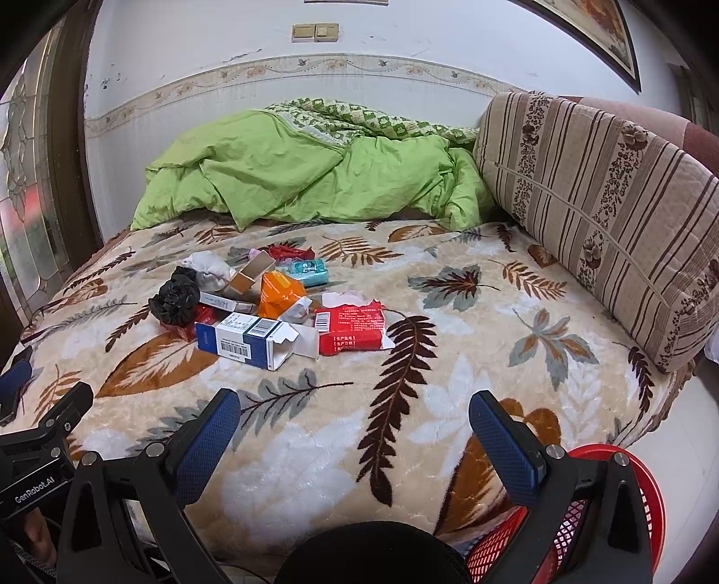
Distance from camera: which is greater, the surface at (532, 413) or the surface at (318, 137)? Answer: That would be the surface at (318, 137).
Now determine: the surface at (506, 123) or the surface at (259, 110), which is farther from the camera? Answer: The surface at (259, 110) is the farther one.
Can you estimate how far the surface at (130, 332) is from the surface at (532, 413)? Round it. Answer: They're about 51 cm apart.
